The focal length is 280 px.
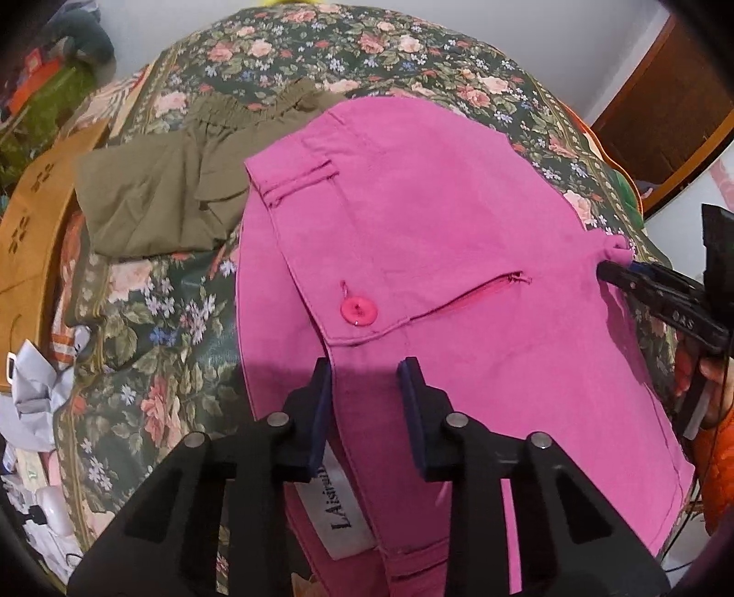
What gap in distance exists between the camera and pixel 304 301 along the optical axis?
127mm

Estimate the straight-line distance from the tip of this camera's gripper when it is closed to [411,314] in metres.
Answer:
0.034

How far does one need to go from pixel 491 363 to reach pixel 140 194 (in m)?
0.328

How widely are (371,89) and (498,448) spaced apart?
1.111 ft

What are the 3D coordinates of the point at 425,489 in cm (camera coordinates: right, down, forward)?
(2.2, 7.5, 8.9)

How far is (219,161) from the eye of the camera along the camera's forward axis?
9.70 inches

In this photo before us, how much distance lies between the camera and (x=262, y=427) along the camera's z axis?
72 mm

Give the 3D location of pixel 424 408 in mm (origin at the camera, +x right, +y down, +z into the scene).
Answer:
(17, 35, 83)

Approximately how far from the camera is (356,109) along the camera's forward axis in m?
0.183

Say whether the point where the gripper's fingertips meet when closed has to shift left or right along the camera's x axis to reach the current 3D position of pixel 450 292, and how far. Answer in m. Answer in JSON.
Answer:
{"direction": "right", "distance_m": 0.044}

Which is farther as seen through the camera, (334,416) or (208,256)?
(208,256)

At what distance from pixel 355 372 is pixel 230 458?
0.208 ft

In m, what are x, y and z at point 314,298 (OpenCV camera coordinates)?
(-0.025, 0.001, 0.128)

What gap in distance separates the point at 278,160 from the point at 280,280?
98mm

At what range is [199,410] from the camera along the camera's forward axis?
10.6 centimetres

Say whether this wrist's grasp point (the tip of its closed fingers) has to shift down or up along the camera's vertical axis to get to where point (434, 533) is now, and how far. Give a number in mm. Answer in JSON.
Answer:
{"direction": "down", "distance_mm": 58}

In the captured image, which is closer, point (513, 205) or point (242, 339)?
point (242, 339)

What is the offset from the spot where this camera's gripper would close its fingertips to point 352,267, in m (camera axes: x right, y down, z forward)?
(-0.008, -0.049, 0.010)

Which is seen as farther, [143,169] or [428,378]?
[143,169]

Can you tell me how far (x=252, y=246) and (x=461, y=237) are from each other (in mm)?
126

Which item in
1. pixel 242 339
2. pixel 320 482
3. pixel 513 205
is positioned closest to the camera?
pixel 320 482

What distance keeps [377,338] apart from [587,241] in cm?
22.2

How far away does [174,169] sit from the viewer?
8.69 inches

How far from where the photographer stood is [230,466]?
0.060 m

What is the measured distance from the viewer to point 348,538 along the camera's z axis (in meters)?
0.075

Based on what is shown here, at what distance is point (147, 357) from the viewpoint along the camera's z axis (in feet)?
0.565

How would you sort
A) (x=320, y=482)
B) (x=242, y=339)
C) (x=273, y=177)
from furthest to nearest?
(x=273, y=177)
(x=242, y=339)
(x=320, y=482)
